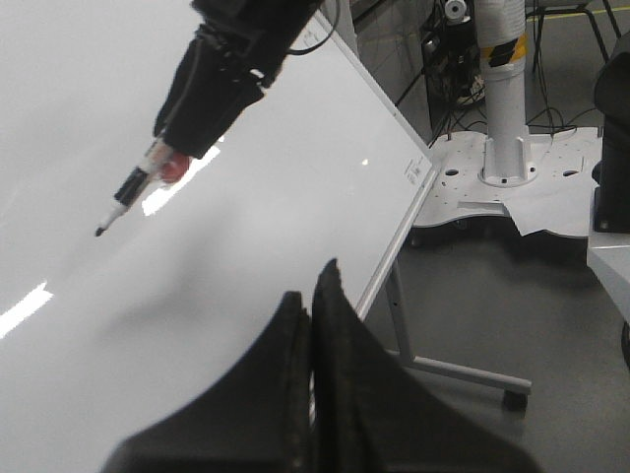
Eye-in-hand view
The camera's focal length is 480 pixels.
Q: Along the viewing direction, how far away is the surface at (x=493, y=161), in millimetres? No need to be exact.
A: Somewhere near 1771 millimetres.
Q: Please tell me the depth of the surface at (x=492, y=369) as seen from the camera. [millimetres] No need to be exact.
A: About 1294 millimetres.
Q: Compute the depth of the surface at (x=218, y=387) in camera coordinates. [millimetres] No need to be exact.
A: Close to 77 millimetres.
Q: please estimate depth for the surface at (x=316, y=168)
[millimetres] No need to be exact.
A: Maybe 584 millimetres.
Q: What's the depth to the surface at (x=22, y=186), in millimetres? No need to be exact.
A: Around 411 millimetres.
